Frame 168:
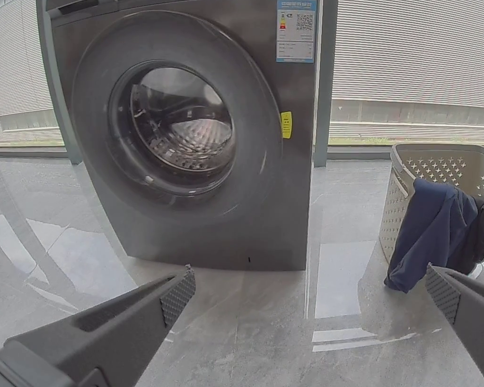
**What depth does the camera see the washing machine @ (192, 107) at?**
About 484 millimetres.

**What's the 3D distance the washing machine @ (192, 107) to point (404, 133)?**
About 1242 millimetres.

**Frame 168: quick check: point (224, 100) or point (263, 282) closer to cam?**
Point (224, 100).

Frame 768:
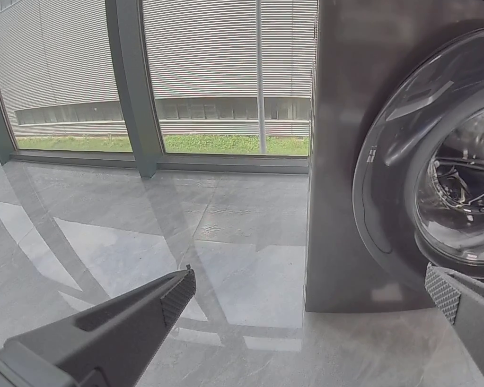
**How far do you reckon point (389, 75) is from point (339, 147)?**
About 117 millimetres.

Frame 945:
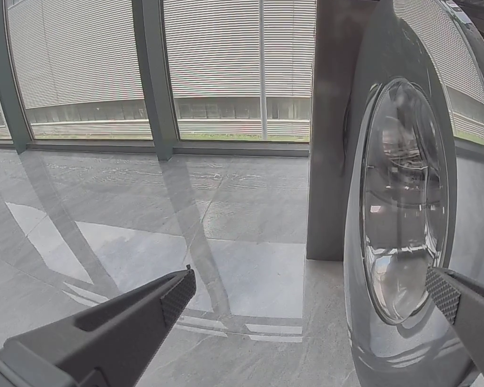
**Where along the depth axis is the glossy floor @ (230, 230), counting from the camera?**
About 924 millimetres.

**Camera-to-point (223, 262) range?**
About 804 millimetres.

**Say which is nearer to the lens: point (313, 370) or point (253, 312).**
Point (313, 370).

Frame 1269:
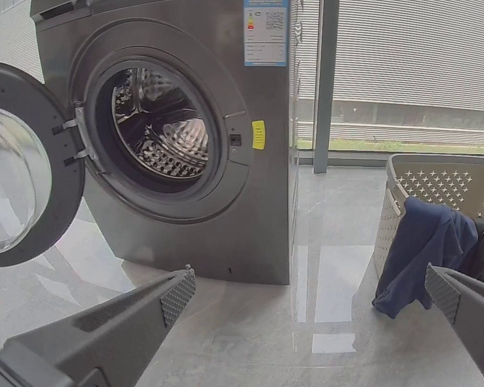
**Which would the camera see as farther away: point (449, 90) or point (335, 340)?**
Point (449, 90).

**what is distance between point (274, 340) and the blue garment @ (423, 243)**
About 425 millimetres.

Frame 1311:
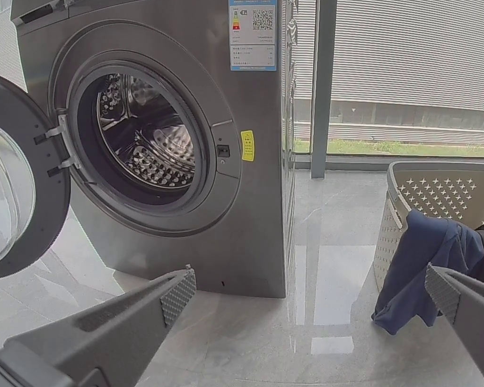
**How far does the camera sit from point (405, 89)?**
About 915 millimetres.

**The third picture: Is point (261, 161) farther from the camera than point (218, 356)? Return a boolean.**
True

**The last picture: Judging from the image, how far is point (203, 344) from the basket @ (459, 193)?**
About 810 millimetres.

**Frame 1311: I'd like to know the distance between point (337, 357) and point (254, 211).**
About 414 millimetres.

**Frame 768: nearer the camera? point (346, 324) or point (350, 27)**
Point (350, 27).

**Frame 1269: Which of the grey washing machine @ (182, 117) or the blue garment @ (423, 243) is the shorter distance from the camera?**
The blue garment.

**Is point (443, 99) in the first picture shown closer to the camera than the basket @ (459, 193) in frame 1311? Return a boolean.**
False

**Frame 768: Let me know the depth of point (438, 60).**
About 184 millimetres.

